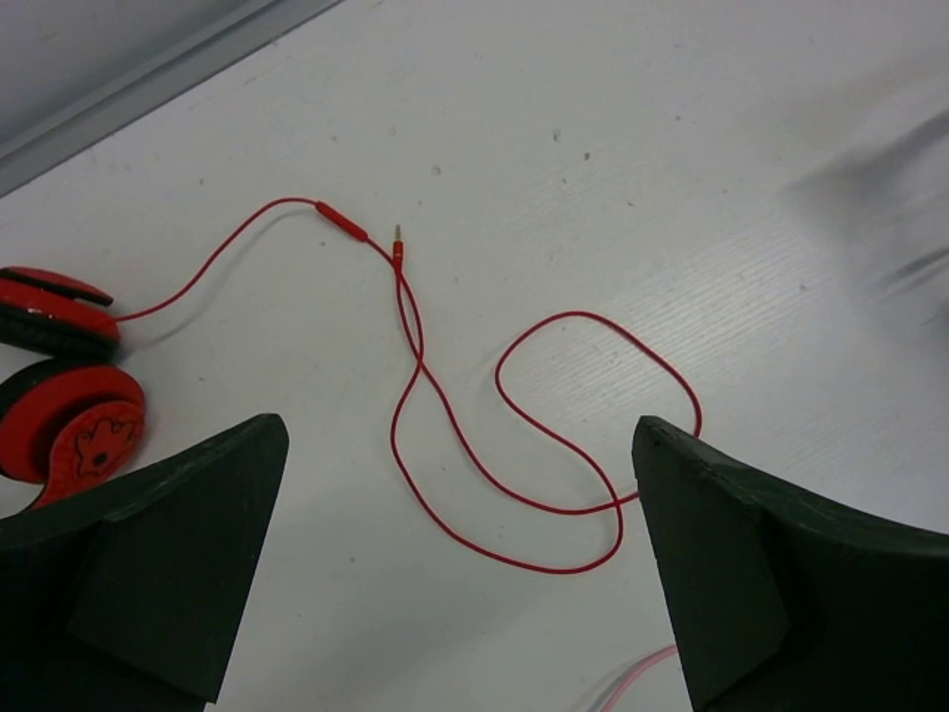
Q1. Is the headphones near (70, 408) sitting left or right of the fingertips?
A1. Left

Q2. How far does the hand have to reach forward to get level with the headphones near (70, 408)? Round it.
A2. 11cm

